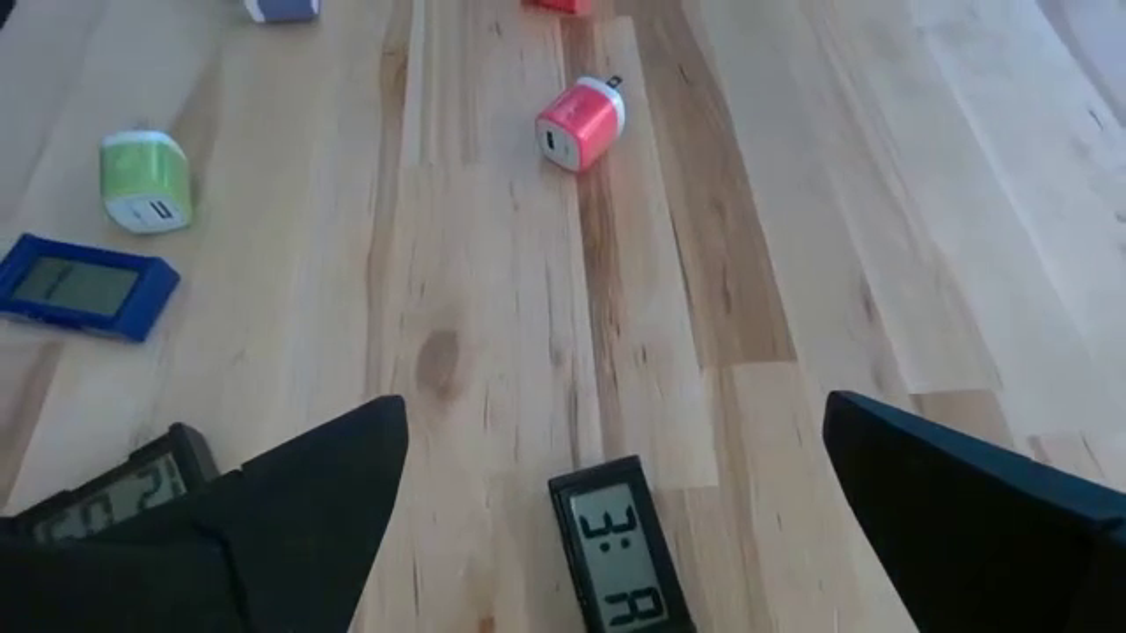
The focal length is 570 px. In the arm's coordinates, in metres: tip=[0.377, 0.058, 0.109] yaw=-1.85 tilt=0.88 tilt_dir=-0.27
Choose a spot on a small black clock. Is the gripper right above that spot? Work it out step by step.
Small black clock: at (606, 572)
Spot straight below the gripper: (608, 517)
Error right in the image ≈ -0.001 m
Error up in the image ≈ -0.018 m
Image right, in the arm's axes = (cos(yaw), sin(yaw)) = (cos(-1.85), sin(-1.85)) = (-0.276, -0.961)
Image up, in the arm's axes = (-sin(yaw), cos(yaw)) = (0.961, -0.276)
Move = error right · image right + error up · image up = -0.001 · (-0.276, -0.961) + (-0.018) · (0.961, -0.276) = (-0.017, 0.006) m
New position = tip + move = (0.377, 0.058) + (-0.017, 0.006) = (0.360, 0.064) m
Distance to move = √((-0.017)² + 0.006²) = 0.018 m
Lined up (within 0.02 m)? 0.018 < 0.02, so yes
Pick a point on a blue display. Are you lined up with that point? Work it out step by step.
Blue display: at (80, 287)
Spot straight below the gripper: (608, 517)
Error right in the image ≈ -0.218 m
Error up in the image ≈ 0.088 m
Image right, in the arm's axes = (cos(yaw), sin(yaw)) = (cos(-1.85), sin(-1.85)) = (-0.276, -0.961)
Image up, in the arm's axes = (-sin(yaw), cos(yaw)) = (0.961, -0.276)
Move = error right · image right + error up · image up = -0.218 · (-0.276, -0.961) + 0.088 · (0.961, -0.276) = (0.145, 0.185) m
New position = tip + move = (0.377, 0.058) + (0.145, 0.185) = (0.522, 0.243) m
Distance to move = √(0.145² + 0.185²) = 0.235 m
Lined up (within 0.02 m)? 0.235 ≥ 0.02, so no
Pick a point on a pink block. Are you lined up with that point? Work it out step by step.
Pink block: at (577, 122)
Spot straight below the gripper: (608, 517)
Error right in the image ≈ -0.010 m
Error up in the image ≈ 0.174 m
Image right, in the arm's axes = (cos(yaw), sin(yaw)) = (cos(-1.85), sin(-1.85)) = (-0.276, -0.961)
Image up, in the arm's axes = (-sin(yaw), cos(yaw)) = (0.961, -0.276)
Move = error right · image right + error up · image up = -0.010 · (-0.276, -0.961) + 0.174 · (0.961, -0.276) = (0.170, -0.038) m
New position = tip + move = (0.377, 0.058) + (0.170, -0.038) = (0.547, 0.020) m
Distance to move = √(0.170² + (-0.038)²) = 0.174 m
Lined up (within 0.02 m)? 0.174 ≥ 0.02, so no
